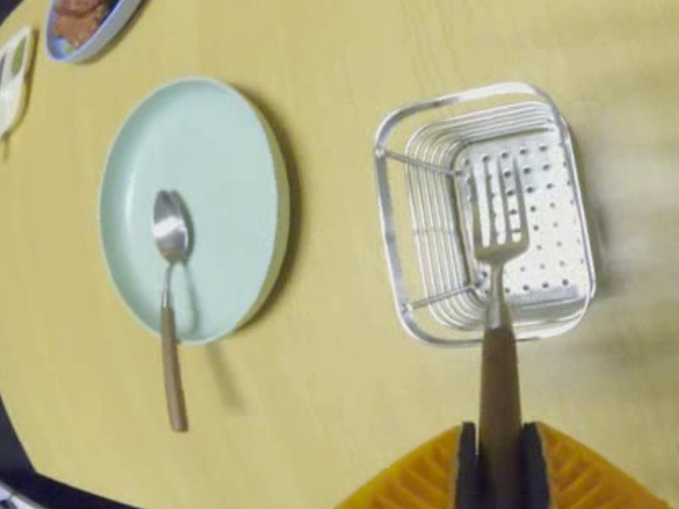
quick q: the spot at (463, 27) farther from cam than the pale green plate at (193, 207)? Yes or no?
No
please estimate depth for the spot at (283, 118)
It's roughly 34.7cm from the lens.
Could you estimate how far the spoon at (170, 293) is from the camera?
Somewhere near 37.8cm.
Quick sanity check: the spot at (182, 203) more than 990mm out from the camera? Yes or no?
No
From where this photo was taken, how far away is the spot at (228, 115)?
The spot at (228, 115) sits about 36.1cm away.
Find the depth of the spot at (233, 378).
Its depth is about 38.5cm.
